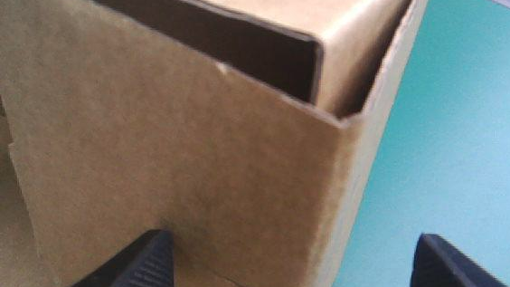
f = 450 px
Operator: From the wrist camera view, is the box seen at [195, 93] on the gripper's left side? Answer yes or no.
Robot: Yes.
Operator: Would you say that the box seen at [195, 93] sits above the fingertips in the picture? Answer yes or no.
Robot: Yes.
